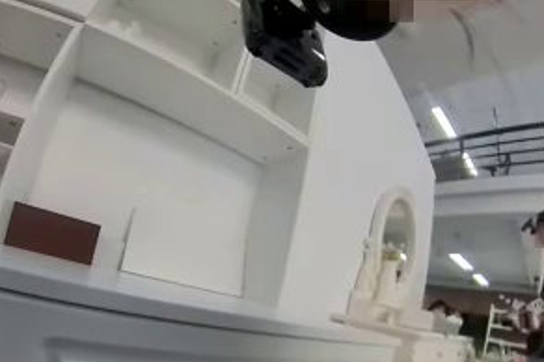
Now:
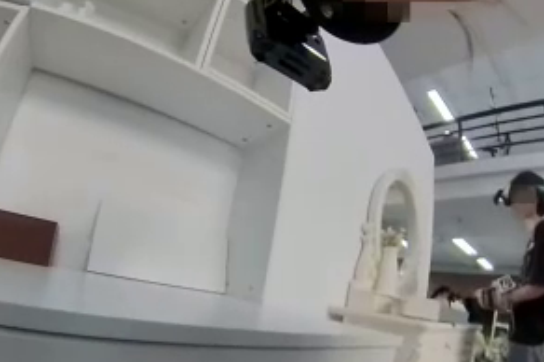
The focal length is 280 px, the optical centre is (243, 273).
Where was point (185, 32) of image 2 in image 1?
[215, 54]
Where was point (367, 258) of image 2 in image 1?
[368, 270]
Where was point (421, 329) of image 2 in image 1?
[416, 337]
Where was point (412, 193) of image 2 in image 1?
[413, 209]
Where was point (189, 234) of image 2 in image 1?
[211, 241]
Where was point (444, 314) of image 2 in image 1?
[437, 325]
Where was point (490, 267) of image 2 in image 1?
[486, 283]
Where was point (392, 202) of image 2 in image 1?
[393, 217]
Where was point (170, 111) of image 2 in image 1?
[200, 127]
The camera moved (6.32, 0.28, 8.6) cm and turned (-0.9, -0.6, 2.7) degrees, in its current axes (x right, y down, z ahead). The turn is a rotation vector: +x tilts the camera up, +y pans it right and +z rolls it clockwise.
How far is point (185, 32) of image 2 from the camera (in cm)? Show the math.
Match in image 1: (215, 54)
Lens distortion: too large to triangulate
Depth ≈ 73.9 cm
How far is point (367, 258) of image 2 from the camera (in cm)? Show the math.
Match in image 1: (368, 270)
Lens distortion: too large to triangulate
Depth ≈ 133.6 cm
